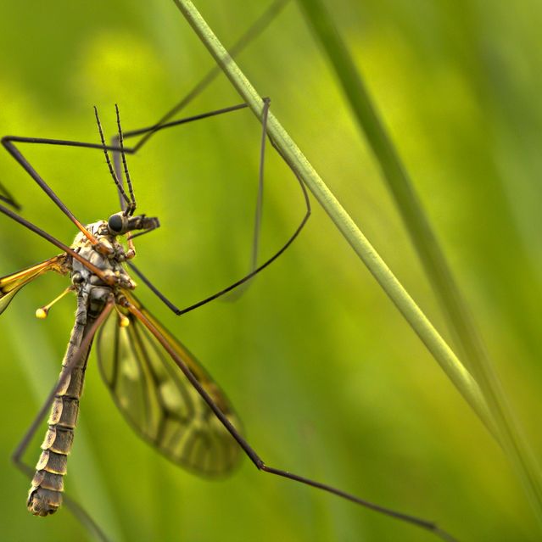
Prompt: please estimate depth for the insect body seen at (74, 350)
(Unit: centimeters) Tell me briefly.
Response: Depth: 7.4 cm.

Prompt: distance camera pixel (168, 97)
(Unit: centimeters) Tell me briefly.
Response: Pixel (168, 97) sits about 9.2 cm away.

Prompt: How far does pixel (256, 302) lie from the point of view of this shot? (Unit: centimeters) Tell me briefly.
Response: Roughly 8.8 cm.

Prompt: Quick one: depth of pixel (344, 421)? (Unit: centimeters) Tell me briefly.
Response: Its depth is about 9.5 cm.

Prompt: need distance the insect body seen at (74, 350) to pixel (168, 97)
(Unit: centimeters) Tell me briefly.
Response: roughly 2.6 cm

